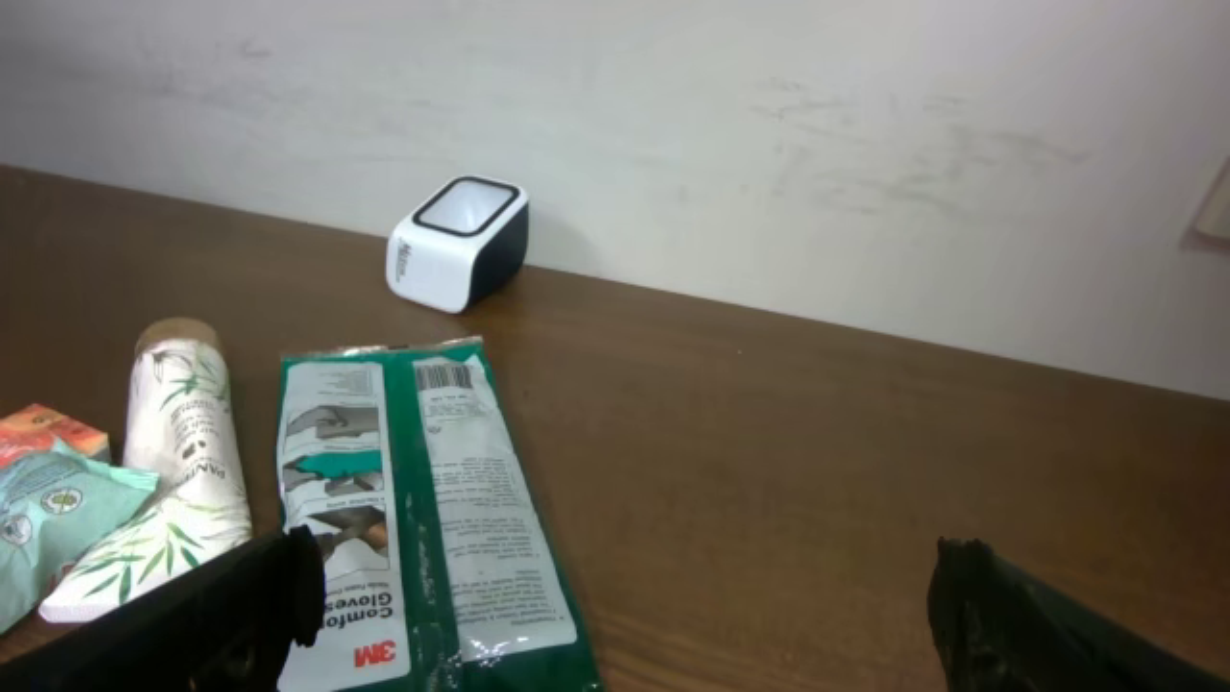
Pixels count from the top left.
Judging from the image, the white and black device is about 146 millimeters long.
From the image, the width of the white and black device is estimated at 99 millimeters.
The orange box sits 322 millimeters from the camera.
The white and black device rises 86 millimeters from the work surface.
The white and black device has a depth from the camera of 529 millimeters.
